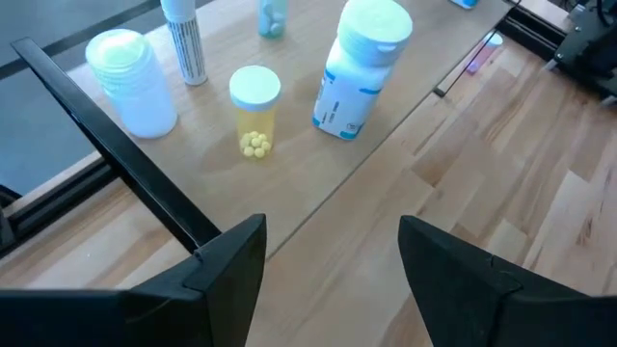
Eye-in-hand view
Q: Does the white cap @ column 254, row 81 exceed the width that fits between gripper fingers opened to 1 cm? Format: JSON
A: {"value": true}
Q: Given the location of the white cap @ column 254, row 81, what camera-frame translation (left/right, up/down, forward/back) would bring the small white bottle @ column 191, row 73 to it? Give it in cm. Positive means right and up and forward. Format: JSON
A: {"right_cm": 5.5, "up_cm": -2.3, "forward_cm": -5.9}
